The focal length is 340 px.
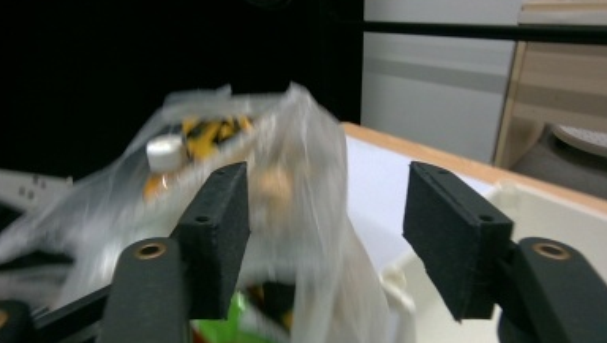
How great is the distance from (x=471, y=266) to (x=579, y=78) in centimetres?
148.3

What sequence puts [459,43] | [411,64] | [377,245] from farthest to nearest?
[411,64] → [459,43] → [377,245]

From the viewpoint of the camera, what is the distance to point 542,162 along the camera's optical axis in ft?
5.401

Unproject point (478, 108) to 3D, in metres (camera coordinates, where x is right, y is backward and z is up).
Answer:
(0.733, -1.438, 0.266)

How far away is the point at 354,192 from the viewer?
1.617ft

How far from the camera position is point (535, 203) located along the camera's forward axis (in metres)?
0.324

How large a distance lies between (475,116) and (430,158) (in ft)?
3.481

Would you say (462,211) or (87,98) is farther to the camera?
(87,98)

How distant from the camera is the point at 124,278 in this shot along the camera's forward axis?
60 millimetres

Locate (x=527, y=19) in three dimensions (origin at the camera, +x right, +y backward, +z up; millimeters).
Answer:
(791, -1204, 537)

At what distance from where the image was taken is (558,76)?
1.222 m

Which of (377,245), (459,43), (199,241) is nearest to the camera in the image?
(199,241)

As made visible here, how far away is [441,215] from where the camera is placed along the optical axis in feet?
0.281

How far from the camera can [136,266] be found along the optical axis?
6.3cm

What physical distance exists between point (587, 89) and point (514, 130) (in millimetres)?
311

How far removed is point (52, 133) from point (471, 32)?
132.4cm

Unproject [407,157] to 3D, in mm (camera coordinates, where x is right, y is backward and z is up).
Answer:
(169, -563, 23)

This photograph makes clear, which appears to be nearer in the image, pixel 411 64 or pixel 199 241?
pixel 199 241

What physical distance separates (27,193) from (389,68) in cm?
157.9

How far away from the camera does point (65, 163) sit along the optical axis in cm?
107.3

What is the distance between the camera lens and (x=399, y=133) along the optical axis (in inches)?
69.46

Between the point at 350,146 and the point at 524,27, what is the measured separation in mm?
747

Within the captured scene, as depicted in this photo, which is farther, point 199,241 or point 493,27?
point 493,27
